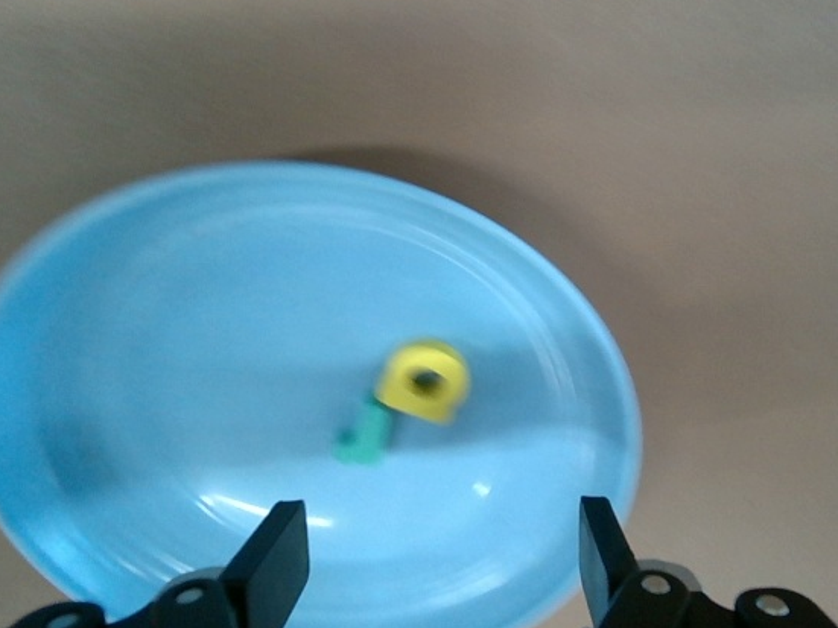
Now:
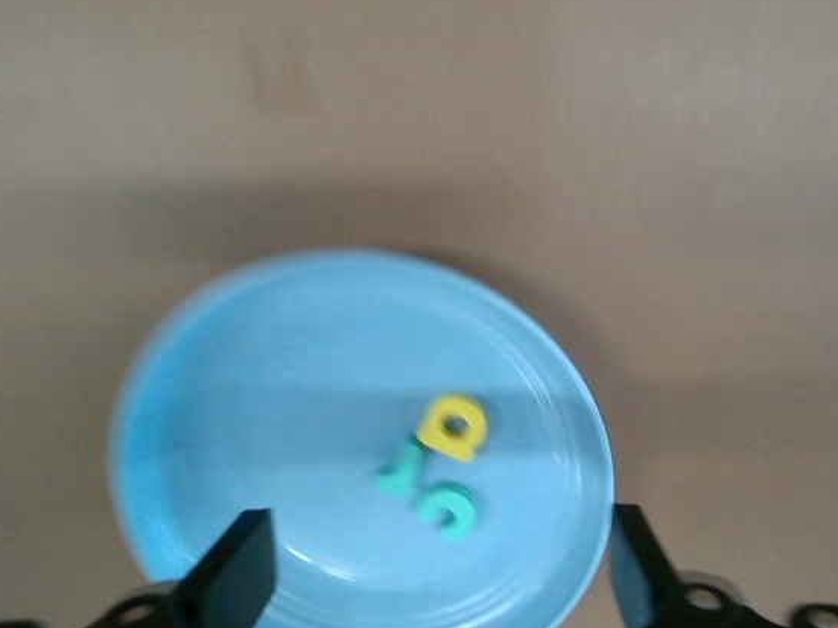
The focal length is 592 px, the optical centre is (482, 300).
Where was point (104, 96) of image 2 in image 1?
out of view
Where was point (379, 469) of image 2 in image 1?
[335, 437]
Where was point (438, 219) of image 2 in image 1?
[373, 99]
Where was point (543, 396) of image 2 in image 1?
[542, 332]
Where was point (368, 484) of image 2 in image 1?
[325, 456]
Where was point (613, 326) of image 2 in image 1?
[629, 232]
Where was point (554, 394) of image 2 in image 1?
[556, 330]
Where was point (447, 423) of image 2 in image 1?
[416, 378]
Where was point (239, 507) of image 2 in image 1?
[166, 495]
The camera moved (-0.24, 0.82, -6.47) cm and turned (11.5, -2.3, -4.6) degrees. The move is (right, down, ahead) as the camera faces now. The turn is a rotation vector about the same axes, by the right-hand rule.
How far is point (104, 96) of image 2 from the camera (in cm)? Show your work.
In image 1: out of view, so can't triangulate
Depth by eye ~ 21.6 cm
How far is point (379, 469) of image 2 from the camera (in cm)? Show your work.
In image 1: (335, 437)
Lens distortion: small
Without the rotation = (335, 437) rotated by (-11.5, 2.3, 4.6) degrees = (335, 555)
Disparity in y = 555 - 469 = 86 px
Pixels from centre = 555 - 300 = 255 px
Depth = (focal length * move down - pixels from centre * move ahead) / disparity = (592 * 0.82 - 255 * (-6.47)) / 86 = (485.44 - (-1649.85)) / 86 = 2135.29 / 86 = 24.8 cm
